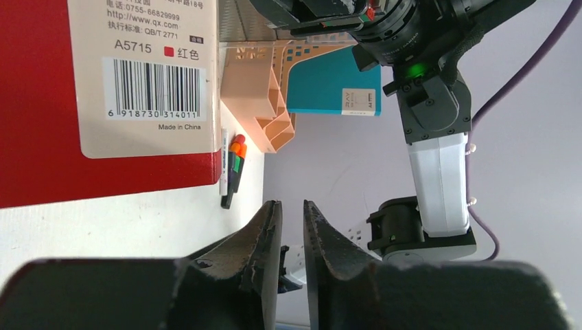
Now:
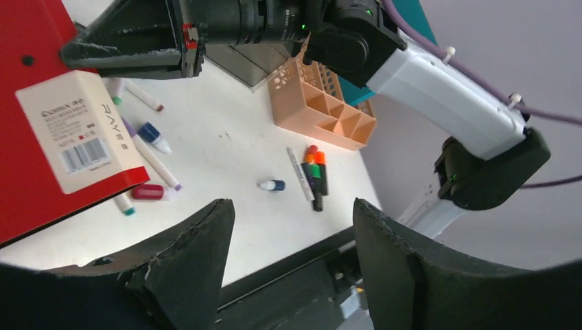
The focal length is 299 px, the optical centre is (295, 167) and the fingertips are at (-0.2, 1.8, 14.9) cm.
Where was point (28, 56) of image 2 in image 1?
out of view
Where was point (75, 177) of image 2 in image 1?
[124, 126]
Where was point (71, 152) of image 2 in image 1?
[137, 71]
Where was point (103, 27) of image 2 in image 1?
out of view
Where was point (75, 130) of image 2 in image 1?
[164, 31]
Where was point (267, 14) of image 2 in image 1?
[407, 22]
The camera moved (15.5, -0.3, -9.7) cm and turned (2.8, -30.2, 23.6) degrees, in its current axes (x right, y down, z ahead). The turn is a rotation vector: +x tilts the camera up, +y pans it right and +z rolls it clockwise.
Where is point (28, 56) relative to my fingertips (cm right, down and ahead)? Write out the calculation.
Match in image 1: out of view, so can't triangulate
Depth by eye ~ 20.7 cm
Right of the camera ~ -18.8 cm
Down from the camera ~ -7.8 cm
Offset = (right, down, depth) - fingertips = (-18.8, -7.8, 20.7) - (-0.2, 1.8, 14.9) = (-18.6, -9.6, 5.8) cm
If I closed now, would that point be between the fingertips? no
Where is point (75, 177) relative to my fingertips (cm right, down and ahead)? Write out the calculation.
Match in image 1: (124, 126)
Lens distortion: small
Without the rotation = (124, 126) rotated by (-2.8, 30.2, -23.6) degrees = (295, 177)
Disparity in x = 295 - 75 = 220 px
Pixels from centre = 295 - 295 = 0 px
Depth = (focal length * move right - pixels from centre * move ahead) / disparity = (299 * 15.5 - 0 * (-9.7)) / 220 = (4634.5 - 0) / 220 = 4634.5 / 220 = 21.1 cm
Right of the camera ~ -15.8 cm
Down from the camera ~ 0.7 cm
Offset = (right, down, depth) - fingertips = (-15.8, 0.7, 21.1) - (-0.2, 1.8, 14.9) = (-15.6, -1.1, 6.2) cm
If I closed now, would that point be between the fingertips? no
